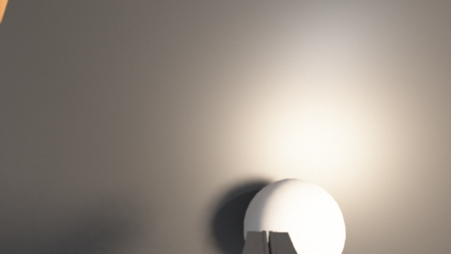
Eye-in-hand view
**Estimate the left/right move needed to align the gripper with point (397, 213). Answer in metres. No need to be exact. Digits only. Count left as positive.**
-0.10

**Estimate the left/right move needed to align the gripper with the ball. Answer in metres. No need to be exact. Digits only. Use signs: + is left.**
-0.02

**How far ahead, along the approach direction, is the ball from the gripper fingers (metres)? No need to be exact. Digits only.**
0.04

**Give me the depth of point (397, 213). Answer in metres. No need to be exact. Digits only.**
0.24

